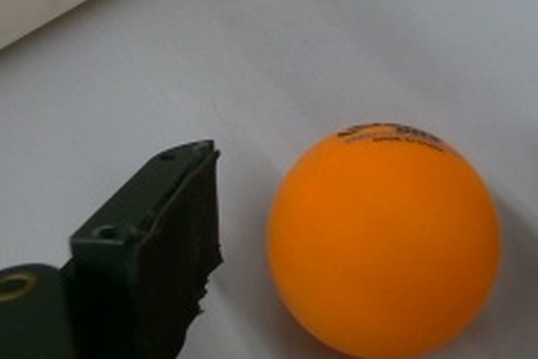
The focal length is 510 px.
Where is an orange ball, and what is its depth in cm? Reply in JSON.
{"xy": [385, 243], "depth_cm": 7.6}
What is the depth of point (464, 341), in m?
0.100
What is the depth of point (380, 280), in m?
0.077
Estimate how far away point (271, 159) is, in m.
0.120
